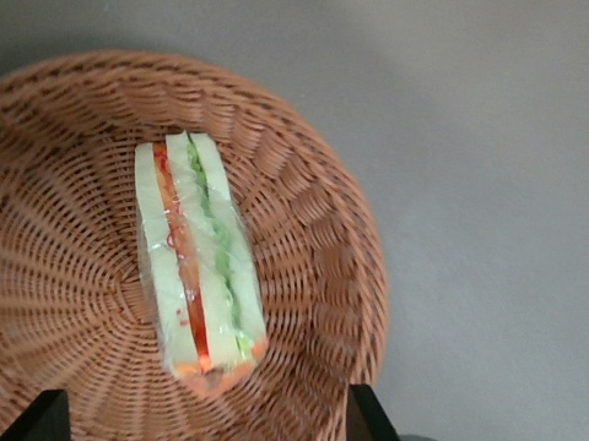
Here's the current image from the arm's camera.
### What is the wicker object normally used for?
It is normally used for holding or carrying things such as food.

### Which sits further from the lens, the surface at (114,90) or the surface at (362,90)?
the surface at (362,90)

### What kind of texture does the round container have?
A woven wicker texture

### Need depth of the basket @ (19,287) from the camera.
29.6 cm

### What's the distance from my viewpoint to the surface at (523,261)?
33.8 cm

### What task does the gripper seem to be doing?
It seems to be picking up a wrapped sandwich from a basket or placing it there.

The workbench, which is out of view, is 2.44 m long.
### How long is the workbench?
2.44 m

